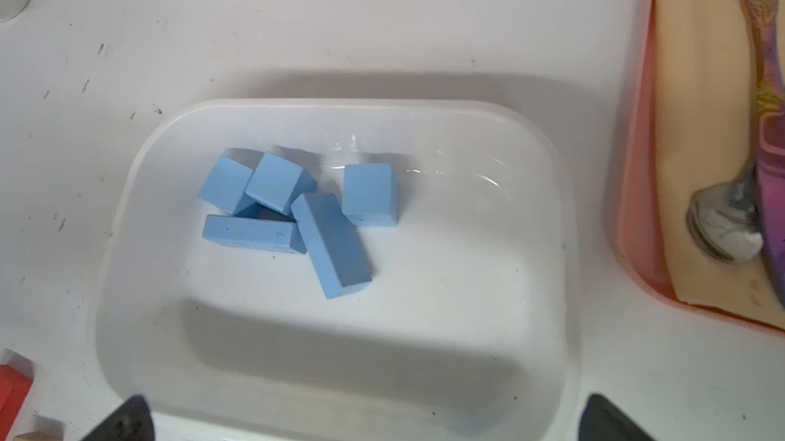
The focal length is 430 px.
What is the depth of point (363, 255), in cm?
26.4
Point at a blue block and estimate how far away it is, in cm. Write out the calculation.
Location: (329, 235)
Opposite edges: (313, 193), (352, 292)
Size in the image = √((352 - 313)² + (292 - 193)²) = 106 px
True size ≈ 6.1 cm
Depth = focal length × true size / size in the image = 430 × 6.1 / 106 = 24.7 cm
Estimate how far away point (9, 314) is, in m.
0.315
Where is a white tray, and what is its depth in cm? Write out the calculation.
Location: (418, 377)
Opposite edges: (114, 227), (576, 315)
Size in the image = √((576 - 114)² + (315 - 227)²) = 470 px
True size ≈ 24.5 cm
Depth = focal length × true size / size in the image = 430 × 24.5 / 470 = 22.4 cm
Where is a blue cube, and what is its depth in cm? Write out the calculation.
Location: (371, 185)
Opposite edges: (343, 194), (397, 194)
Size in the image = 397 - 343 = 54 px
True size ≈ 3.3 cm
Depth = focal length × true size / size in the image = 430 × 3.3 / 54 = 26.3 cm
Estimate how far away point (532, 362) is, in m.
0.232
